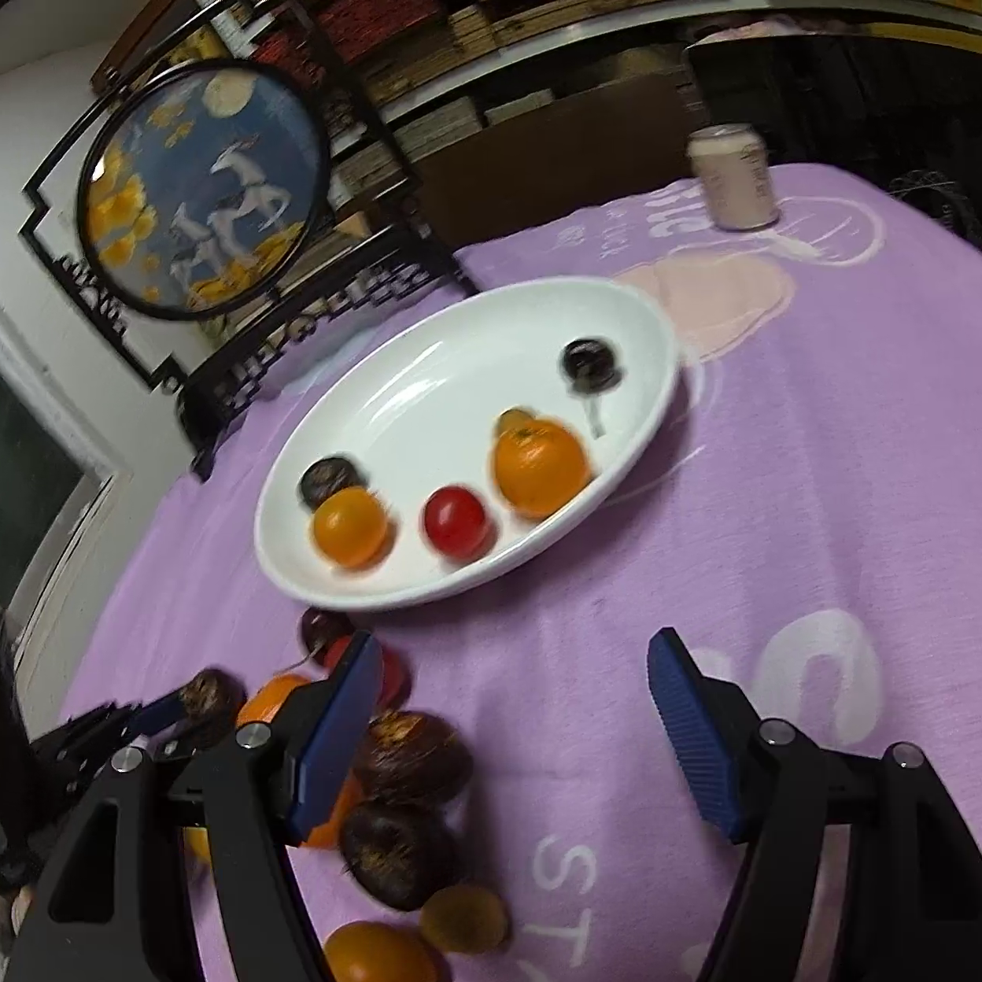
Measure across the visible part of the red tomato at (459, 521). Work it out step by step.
Physical size ≈ 2.6 cm
Endpoints: (429, 541), (484, 506)
Size in pixels = √((484 − 429)² + (541 − 506)²) = 65 px
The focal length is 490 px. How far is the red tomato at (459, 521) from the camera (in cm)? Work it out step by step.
Depth = focal length × physical size ÷ size in pixels = 490 × 2.6 ÷ 65 = 19.6 cm
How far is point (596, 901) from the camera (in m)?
0.11
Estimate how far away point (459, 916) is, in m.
0.10
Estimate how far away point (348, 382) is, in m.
0.34
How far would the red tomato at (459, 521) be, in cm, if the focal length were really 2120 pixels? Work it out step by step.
Depth = focal length × physical size ÷ size in pixels = 2120 × 2.6 ÷ 65 = 84.8 cm
